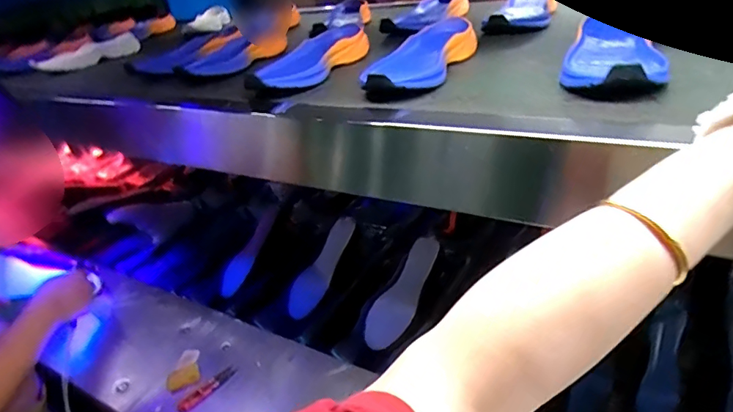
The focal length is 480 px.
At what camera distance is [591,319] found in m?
0.251

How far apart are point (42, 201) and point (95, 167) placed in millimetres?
378

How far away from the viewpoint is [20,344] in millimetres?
823

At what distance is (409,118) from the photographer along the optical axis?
1.829 ft

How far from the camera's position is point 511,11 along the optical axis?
2.921 ft

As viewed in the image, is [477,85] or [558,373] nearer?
[558,373]

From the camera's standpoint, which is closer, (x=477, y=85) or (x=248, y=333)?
(x=477, y=85)

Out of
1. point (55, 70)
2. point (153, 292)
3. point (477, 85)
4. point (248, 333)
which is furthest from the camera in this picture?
point (55, 70)

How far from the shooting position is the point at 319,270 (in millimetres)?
1044

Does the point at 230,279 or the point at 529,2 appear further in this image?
the point at 230,279

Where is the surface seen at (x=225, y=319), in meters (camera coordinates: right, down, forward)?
(-0.272, 0.220, 0.935)

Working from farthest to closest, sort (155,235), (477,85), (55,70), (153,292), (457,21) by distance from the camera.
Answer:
1. (155,235)
2. (55,70)
3. (153,292)
4. (457,21)
5. (477,85)

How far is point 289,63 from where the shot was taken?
729mm

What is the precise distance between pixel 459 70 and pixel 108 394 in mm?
800

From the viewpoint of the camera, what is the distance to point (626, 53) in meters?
0.565

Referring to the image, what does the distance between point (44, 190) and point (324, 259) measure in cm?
119.5

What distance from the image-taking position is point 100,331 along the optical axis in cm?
105.2

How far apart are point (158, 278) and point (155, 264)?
5.4cm

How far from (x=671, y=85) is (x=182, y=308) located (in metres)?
0.911

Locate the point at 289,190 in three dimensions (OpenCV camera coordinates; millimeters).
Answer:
(-240, -47, 1504)

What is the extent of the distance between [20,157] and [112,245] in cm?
38.8

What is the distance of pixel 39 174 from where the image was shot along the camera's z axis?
5.083 feet

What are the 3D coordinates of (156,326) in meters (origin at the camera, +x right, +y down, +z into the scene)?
(-0.422, 0.242, 0.974)
